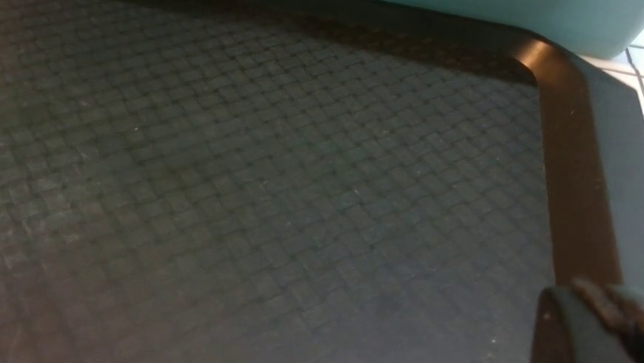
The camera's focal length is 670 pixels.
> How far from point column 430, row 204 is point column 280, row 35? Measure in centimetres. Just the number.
13.2
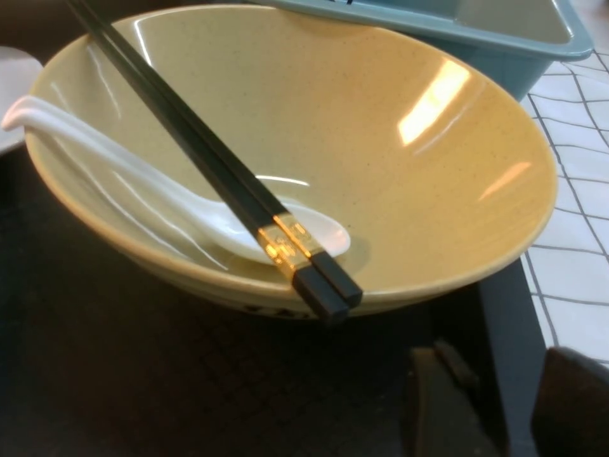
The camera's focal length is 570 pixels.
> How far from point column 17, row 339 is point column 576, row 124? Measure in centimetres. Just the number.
42.2
